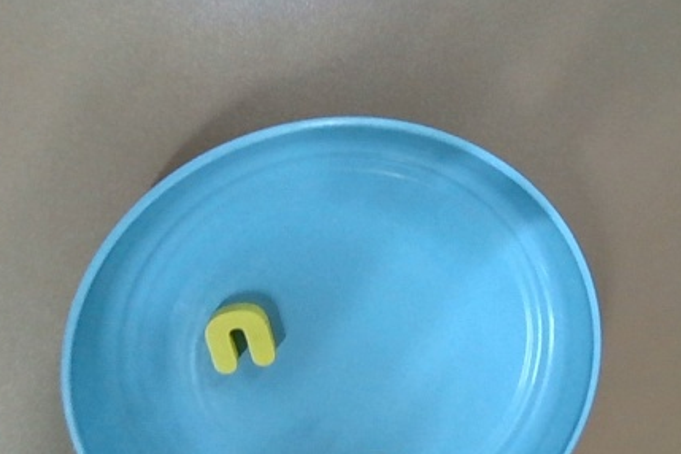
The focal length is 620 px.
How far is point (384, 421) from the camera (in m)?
0.258
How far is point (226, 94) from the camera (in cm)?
20.7
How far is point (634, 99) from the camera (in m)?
0.231
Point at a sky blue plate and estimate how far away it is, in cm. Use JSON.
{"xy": [423, 284], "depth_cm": 24.0}
